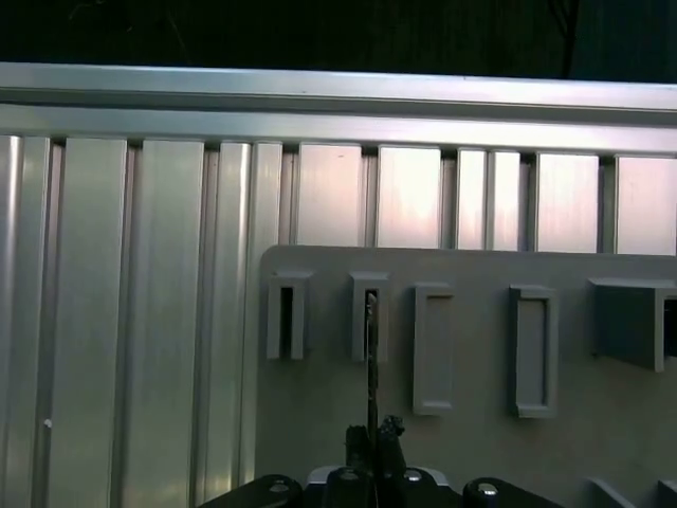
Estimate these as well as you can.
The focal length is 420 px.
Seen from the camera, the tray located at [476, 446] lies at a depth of 19.9 cm.
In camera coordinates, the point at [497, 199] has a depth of 20.7 cm.
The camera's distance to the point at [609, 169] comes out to 21.0 cm.
